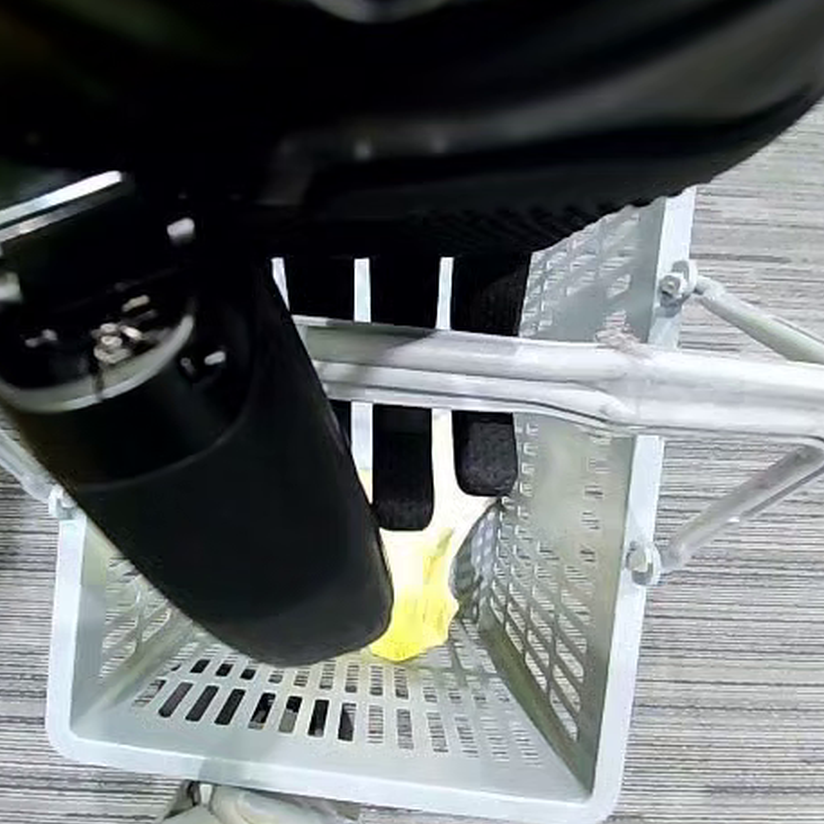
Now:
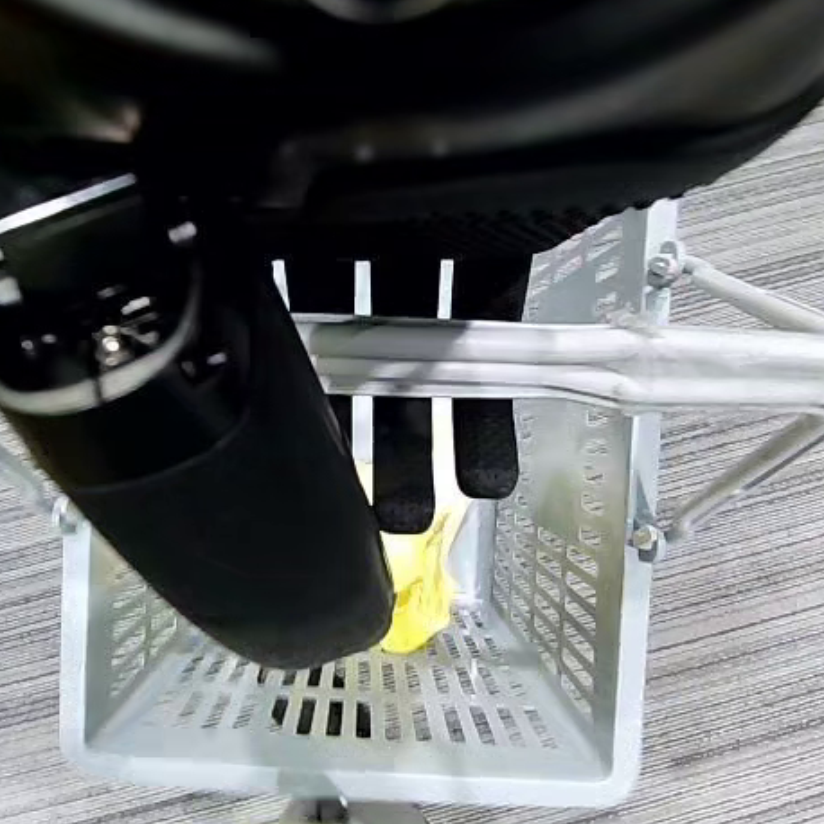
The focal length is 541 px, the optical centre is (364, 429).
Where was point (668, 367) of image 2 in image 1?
moved
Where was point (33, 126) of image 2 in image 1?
on the gripper
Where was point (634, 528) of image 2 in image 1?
moved
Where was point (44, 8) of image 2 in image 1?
on the gripper
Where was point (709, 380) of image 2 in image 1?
moved
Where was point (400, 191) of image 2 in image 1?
on the gripper
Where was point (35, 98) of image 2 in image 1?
on the gripper
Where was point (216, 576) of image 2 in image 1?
on the gripper
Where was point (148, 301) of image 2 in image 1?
on the gripper
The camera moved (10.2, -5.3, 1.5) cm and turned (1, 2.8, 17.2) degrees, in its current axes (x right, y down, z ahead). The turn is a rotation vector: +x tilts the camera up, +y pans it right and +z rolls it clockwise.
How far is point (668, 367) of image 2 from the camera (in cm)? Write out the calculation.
In image 1: it moved, so can't triangulate
Depth ≈ 9.9 cm
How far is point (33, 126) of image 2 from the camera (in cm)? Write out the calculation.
In image 1: it moves with the camera, so can't triangulate
Depth ≈ 4.7 cm
